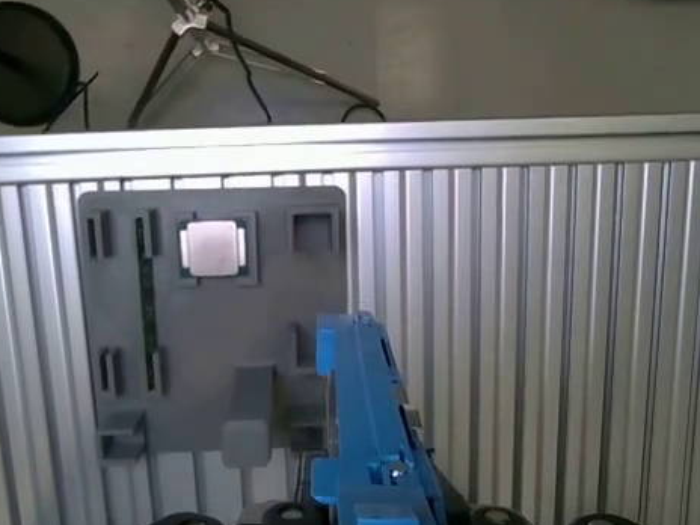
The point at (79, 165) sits 0.452 metres from the camera.
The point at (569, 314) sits 0.516 metres from the camera.
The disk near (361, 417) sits 0.157 metres from the camera.
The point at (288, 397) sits 0.482 metres from the camera.
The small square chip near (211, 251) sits 0.453 metres from the camera.
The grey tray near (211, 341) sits 0.470 metres from the camera.
